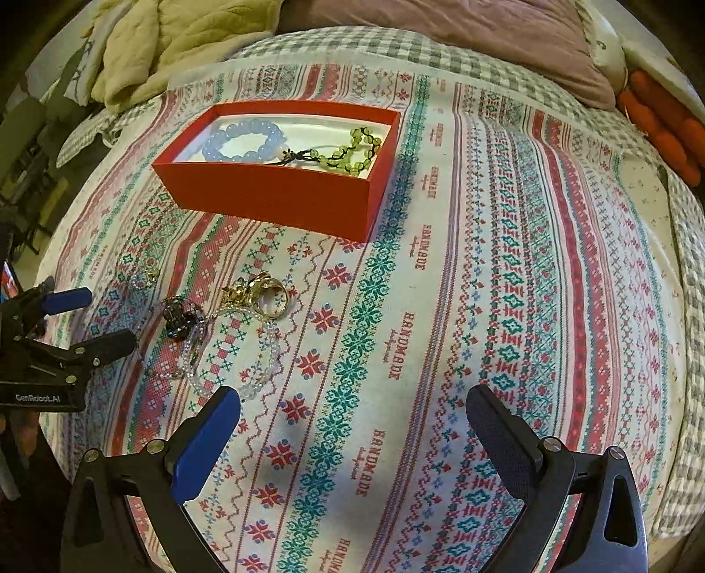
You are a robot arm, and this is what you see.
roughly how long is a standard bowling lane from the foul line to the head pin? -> it's about 60 feet, or a bit over 18 metres.
What distance is the red box at pixel column 282, row 194 from the camera at, in m? -> 0.154
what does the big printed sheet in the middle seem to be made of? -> woven fabric
Q: distance between the spot at pixel column 255, row 362 and the patterned cloth at pixel column 441, row 309, in m? -> 0.116
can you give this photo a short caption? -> robot grippers over jewelry on a patterned cloth
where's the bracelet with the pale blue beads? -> inside the red box
